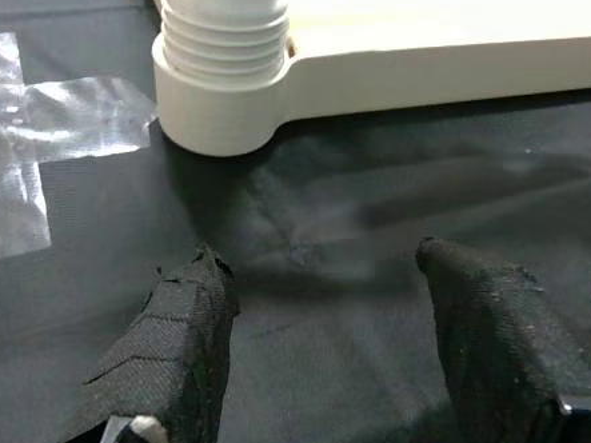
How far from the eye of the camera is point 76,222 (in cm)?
17.2

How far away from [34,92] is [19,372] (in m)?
0.120

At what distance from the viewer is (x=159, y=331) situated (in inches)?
2.86

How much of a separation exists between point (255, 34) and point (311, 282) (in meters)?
0.084

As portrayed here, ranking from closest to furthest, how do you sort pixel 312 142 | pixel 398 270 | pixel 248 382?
pixel 248 382, pixel 398 270, pixel 312 142

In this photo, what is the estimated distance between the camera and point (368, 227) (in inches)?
7.54

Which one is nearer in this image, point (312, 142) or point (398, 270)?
point (398, 270)

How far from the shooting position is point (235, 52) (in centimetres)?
17.9

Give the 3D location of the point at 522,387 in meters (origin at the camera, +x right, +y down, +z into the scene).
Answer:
(0.027, 0.020, 0.065)

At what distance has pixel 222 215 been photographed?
0.607 feet

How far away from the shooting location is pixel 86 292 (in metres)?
0.155

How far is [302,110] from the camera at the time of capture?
0.225 m

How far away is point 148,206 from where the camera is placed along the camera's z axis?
0.596ft

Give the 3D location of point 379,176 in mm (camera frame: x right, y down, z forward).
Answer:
(33, -17, 211)

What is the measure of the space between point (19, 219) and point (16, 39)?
4.17 inches

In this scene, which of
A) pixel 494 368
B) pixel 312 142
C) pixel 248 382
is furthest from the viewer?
pixel 312 142

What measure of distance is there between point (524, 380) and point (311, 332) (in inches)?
3.86

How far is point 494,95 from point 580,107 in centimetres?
4.6

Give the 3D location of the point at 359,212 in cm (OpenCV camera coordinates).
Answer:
(2.3, -0.3, 19.6)

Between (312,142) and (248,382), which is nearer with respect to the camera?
(248,382)

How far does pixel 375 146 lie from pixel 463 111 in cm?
5.7

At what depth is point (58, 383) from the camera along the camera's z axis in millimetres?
136

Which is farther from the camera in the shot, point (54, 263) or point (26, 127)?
point (26, 127)
